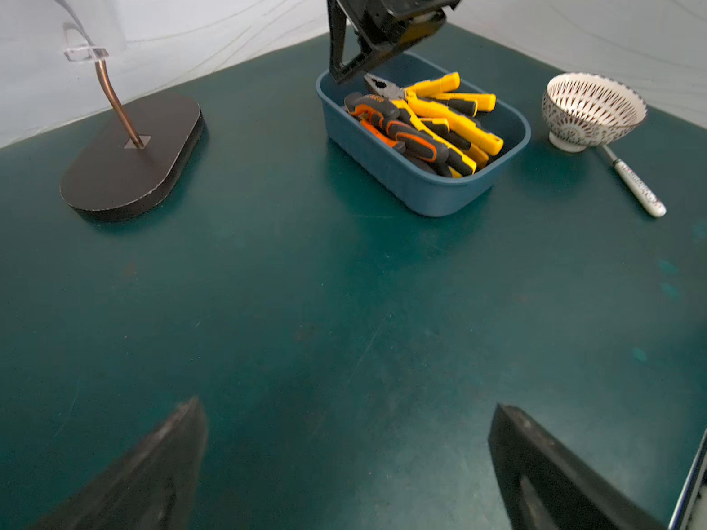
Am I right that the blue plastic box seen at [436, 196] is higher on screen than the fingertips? Yes.
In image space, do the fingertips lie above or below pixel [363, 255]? Below.
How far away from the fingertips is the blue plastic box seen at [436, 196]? 10.0 inches.
